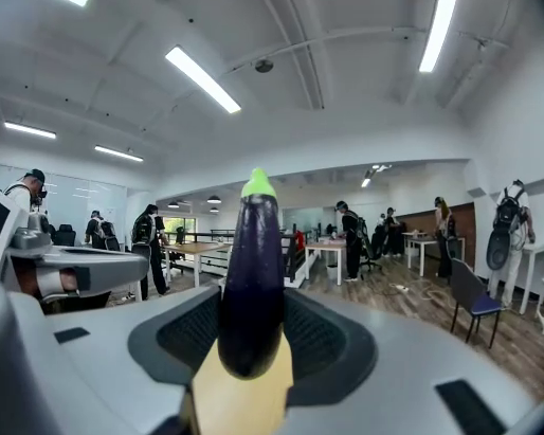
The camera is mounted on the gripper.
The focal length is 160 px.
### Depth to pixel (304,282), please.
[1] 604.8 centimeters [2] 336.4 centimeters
[2] 336.4 centimeters

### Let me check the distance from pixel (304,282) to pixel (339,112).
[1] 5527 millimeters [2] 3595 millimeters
[2] 3595 millimeters

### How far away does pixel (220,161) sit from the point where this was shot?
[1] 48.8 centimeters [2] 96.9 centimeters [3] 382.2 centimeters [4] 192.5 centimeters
[3] 382.2 centimeters

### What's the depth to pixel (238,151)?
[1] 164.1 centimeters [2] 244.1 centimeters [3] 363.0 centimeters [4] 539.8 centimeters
[3] 363.0 centimeters

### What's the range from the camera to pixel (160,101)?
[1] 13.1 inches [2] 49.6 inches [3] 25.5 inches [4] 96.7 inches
[4] 96.7 inches

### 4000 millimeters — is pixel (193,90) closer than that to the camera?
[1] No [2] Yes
[2] Yes

